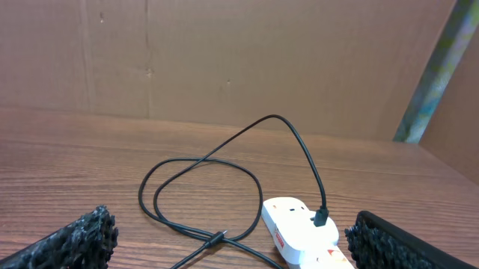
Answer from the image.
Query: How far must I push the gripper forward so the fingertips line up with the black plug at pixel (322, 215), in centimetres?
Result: 13.4
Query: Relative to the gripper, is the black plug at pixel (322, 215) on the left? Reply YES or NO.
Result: NO
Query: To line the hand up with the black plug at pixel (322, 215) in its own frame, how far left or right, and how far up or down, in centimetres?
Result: 9.2 right, 12.2 down
